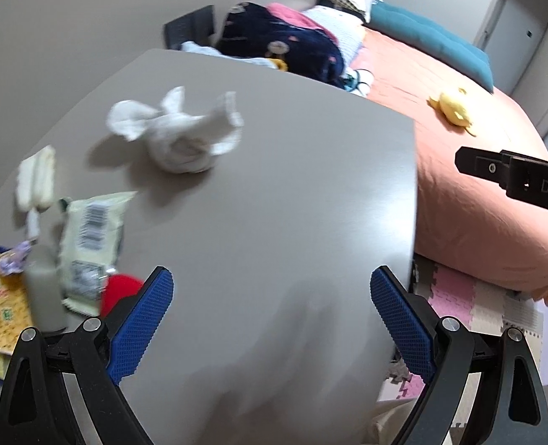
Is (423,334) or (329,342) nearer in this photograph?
(423,334)

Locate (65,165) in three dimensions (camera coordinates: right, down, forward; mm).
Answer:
(-250, -64, 230)

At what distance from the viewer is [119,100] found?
29.1 centimetres

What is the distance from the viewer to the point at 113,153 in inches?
9.63

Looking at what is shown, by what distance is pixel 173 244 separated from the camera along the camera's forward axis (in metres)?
0.205

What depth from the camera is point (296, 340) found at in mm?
180

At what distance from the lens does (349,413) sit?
6.02 inches

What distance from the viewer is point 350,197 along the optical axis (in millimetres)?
248

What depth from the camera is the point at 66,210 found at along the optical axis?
0.176m

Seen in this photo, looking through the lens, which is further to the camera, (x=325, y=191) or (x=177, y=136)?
(x=325, y=191)

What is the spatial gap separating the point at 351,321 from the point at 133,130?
0.267 m

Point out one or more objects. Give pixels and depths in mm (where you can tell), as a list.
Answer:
- pale green wrapper (93,240): 167 mm
- grey table (271,198): 237 mm
- crumpled white tissue (179,134): 203 mm
- small white bottle (43,290)

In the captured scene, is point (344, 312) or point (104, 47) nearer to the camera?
point (344, 312)

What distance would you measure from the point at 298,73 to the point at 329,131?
275 millimetres

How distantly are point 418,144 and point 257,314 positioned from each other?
2.625ft

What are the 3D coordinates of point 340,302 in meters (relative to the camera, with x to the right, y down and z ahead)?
(0.053, 0.065, 0.197)

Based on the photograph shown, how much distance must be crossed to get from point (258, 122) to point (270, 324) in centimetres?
22.0

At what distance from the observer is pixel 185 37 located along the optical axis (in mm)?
436
